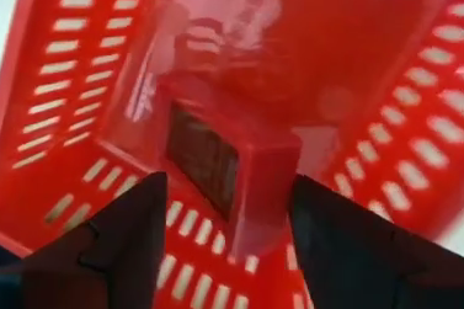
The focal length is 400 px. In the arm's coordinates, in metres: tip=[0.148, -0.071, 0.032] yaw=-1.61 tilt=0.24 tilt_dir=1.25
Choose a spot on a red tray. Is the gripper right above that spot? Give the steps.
Red tray: pixel (371, 11)
Going straight down, the gripper lands at: (226, 190)
Gap right in the picture ≈ 0.039 m
Gap up in the picture ≈ 0.047 m
Picture right, in the arm's axes = (cos(yaw), sin(yaw)) = (cos(-1.61), sin(-1.61)) = (-0.039, -0.999)
Picture up, in the arm's axes = (-sin(yaw), cos(yaw)) = (0.999, -0.039)
Move = gap right × picture right + gap up × picture up = 0.039 × (-0.039, -0.999) + 0.047 × (0.999, -0.039) = (0.045, -0.041) m
Target = tip + move = (0.148, -0.071) + (0.045, -0.041) = (0.193, -0.112) m
Length of the move = √(0.045² + (-0.041)²) = 0.061 m
Lined up (within 0.02 m)? 0.061 ≥ 0.02, so no
